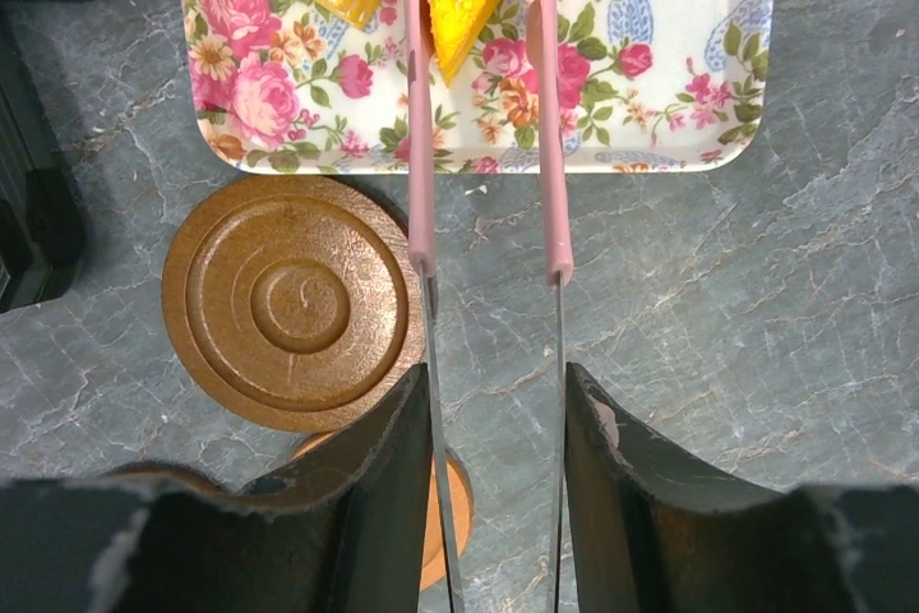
I want to know how far the floral tray is from the camera. -> 214 millimeters
For the brown saucer seen at (291, 307), is its width over 80 millimeters? (Y/N) -> Y
How far does the brown saucer seen at (291, 307) lie from the point of view of this shot? -> 229 millimeters
Distance of the yellow wedge pastry seen at (463, 28) from the lens? -> 177 millimeters
